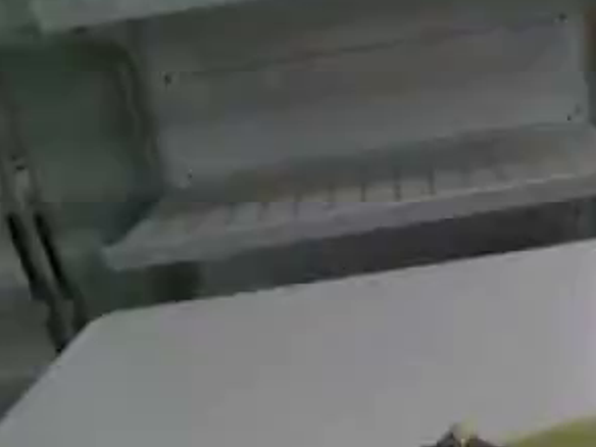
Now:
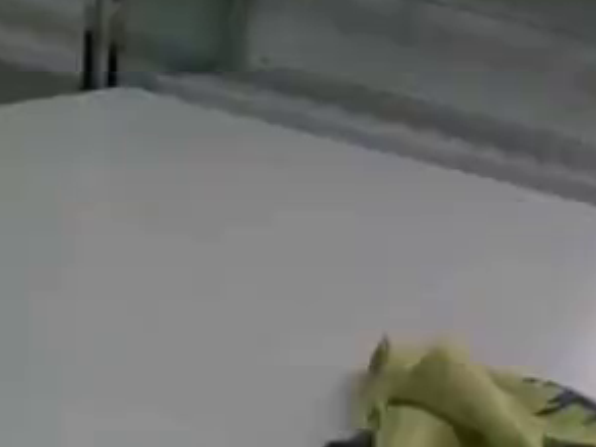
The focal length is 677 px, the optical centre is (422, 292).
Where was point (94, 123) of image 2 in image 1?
[94, 397]
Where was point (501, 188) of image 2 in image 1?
[505, 267]
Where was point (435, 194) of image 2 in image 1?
[454, 315]
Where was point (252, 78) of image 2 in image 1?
[187, 203]
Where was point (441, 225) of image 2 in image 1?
[485, 364]
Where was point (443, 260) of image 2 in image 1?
[517, 424]
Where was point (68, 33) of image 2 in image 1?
out of view
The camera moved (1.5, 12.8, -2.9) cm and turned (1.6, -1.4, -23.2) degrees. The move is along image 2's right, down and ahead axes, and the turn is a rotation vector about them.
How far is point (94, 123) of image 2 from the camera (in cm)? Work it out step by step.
Same point in image 1: (94, 397)
Lens distortion: small
With the camera's turn undone = (94, 397) rotated by (-1.6, 1.4, 23.2) degrees = (95, 281)
Parallax in y = 281 − 123 = 158 px
Pixels from centre = 281 − 292 = -11 px
Depth = (focal length × move down − pixels from centre × move ahead) / parallax = (677 × 12.8 − (-11) × (-2.9)) / 158 = (8665.6 − 31.9) / 158 = 8633.7 / 158 = 54.6 cm
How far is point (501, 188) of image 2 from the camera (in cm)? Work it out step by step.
Same point in image 1: (505, 267)
Lens distortion: small
With the camera's turn undone = (505, 267) rotated by (-1.6, 1.4, 23.2) degrees = (521, 323)
Parallax in y = 323 − 188 = 135 px
Pixels from centre = 323 − 292 = 31 px
Depth = (focal length × move down − pixels from centre × move ahead) / parallax = (677 × 12.8 − 31 × (-2.9)) / 135 = (8665.6 − (-89.9)) / 135 = 8755.5 / 135 = 64.9 cm
